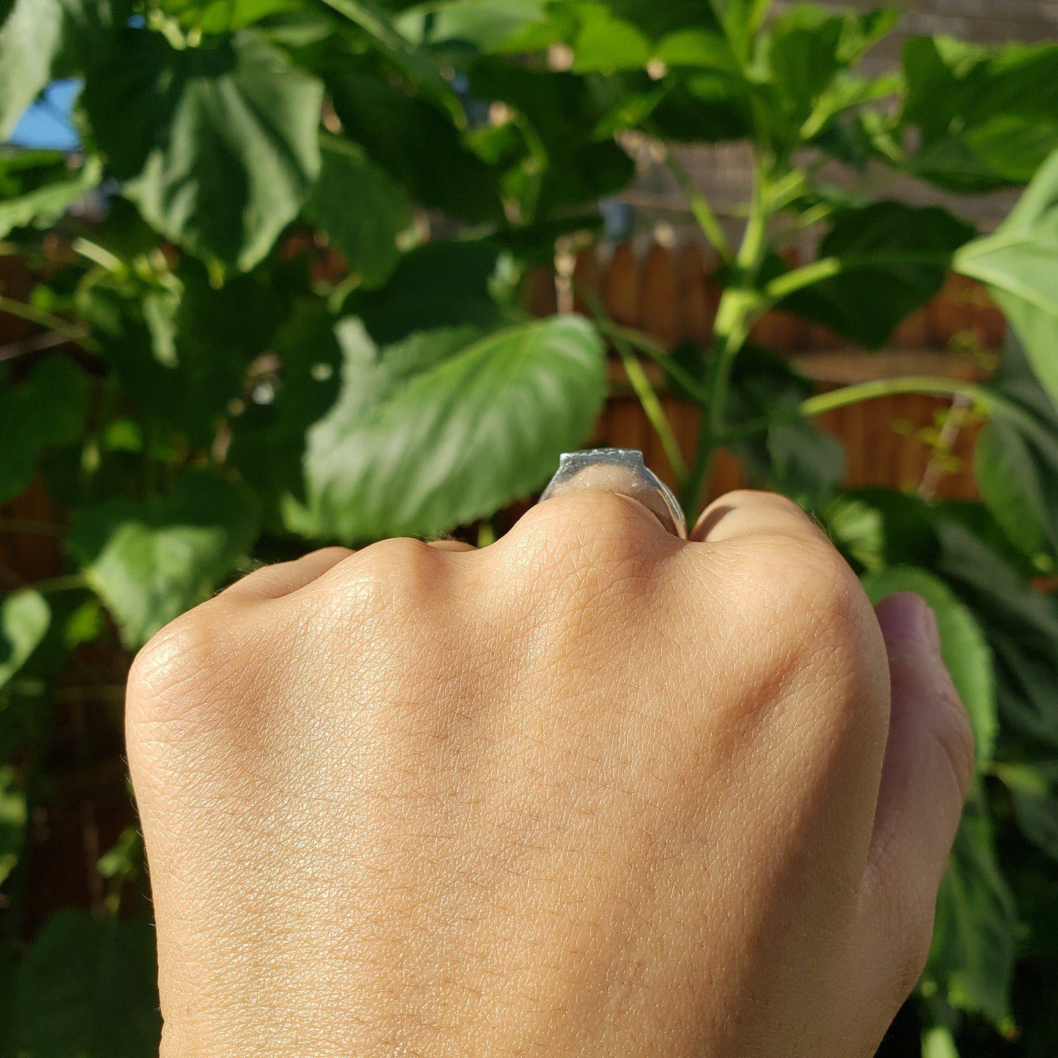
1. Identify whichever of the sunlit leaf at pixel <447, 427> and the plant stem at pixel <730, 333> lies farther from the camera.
The plant stem
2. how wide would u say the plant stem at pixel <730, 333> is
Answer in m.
Approx. 0.023m
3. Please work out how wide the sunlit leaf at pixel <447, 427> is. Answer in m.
Approx. 0.133m
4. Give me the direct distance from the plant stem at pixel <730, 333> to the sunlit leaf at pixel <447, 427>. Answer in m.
Approx. 0.286m
